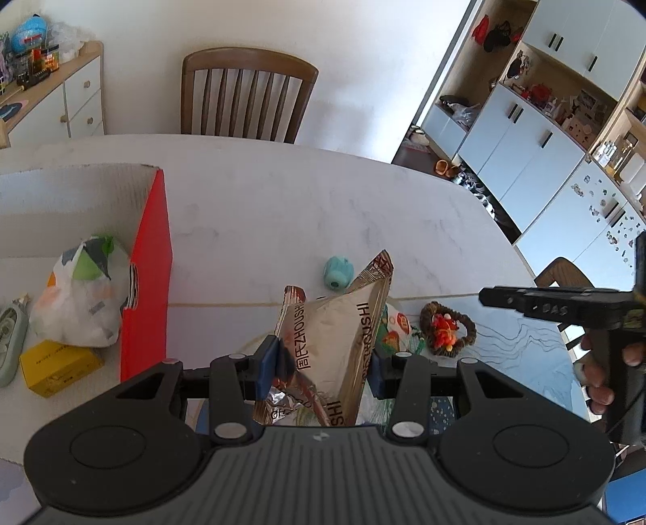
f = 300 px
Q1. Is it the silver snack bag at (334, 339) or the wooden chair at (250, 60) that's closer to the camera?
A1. When the silver snack bag at (334, 339) and the wooden chair at (250, 60) are compared by distance to the camera, the closer is the silver snack bag.

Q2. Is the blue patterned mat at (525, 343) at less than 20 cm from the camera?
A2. Nope.

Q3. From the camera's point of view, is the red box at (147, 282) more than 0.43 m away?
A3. Nope.

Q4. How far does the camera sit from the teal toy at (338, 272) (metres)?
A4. The estimated depth of the teal toy at (338, 272) from the camera is 0.310 m.

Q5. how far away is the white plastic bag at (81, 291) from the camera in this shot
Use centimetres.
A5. The camera is separated from the white plastic bag at (81, 291) by 16.4 cm.

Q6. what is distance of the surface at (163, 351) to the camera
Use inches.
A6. In camera coordinates, the surface at (163, 351) has a depth of 8.4 in.

